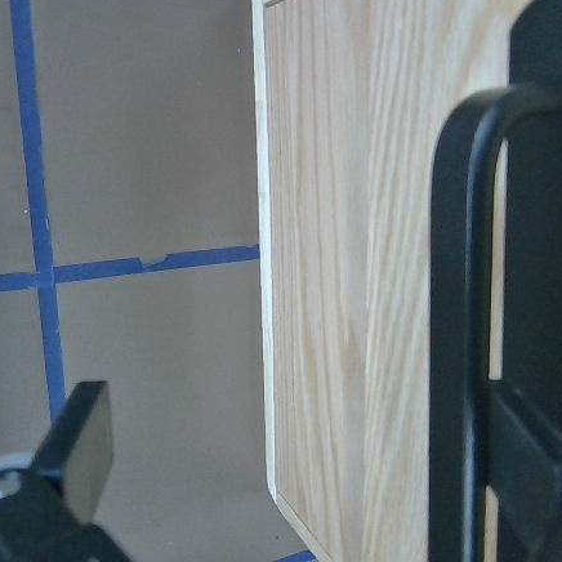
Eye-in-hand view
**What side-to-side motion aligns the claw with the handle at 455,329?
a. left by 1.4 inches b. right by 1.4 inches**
b.

